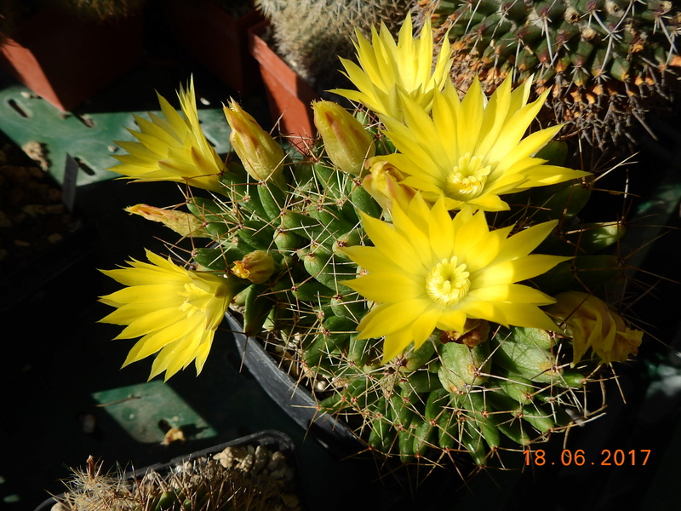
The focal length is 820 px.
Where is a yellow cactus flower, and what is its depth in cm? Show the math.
Pixel: (446, 274)
Edge pixels: (344, 283), (565, 259)
Apparent size = sqrt((565 - 344)^2 + (283 - 259)^2) = 222 px
Real size: about 5.4 cm
Distance = focal length * real size / apparent size = 820 * 5.4 / 222 = 19.9 cm
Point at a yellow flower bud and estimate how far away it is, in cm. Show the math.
Pixel: (594, 327)
Edge pixels: (556, 301), (634, 354)
Apparent size = sqrt((634 - 556)^2 + (354 - 301)^2) = 94 px
Real size: about 2.5 cm
Distance = focal length * real size / apparent size = 820 * 2.5 / 94 = 21.8 cm
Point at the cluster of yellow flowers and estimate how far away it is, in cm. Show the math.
Pixel: (413, 197)
Edge pixels: (111, 273), (583, 175)
Apparent size = sqrt((583 - 111)^2 + (273 - 175)^2) = 482 px
Real size: about 12.6 cm
Distance = focal length * real size / apparent size = 820 * 12.6 / 482 = 21.4 cm
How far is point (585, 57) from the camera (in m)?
0.26
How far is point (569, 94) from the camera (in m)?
0.28
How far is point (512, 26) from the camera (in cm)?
27.0
